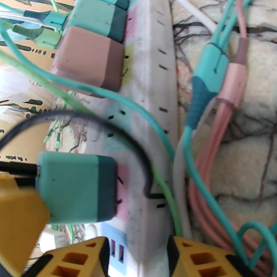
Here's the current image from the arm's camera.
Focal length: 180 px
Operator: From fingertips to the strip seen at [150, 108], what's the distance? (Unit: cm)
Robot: 6.7
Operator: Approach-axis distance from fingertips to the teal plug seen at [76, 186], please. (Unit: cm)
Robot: 0.8
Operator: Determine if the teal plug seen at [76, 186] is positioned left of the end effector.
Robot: Yes
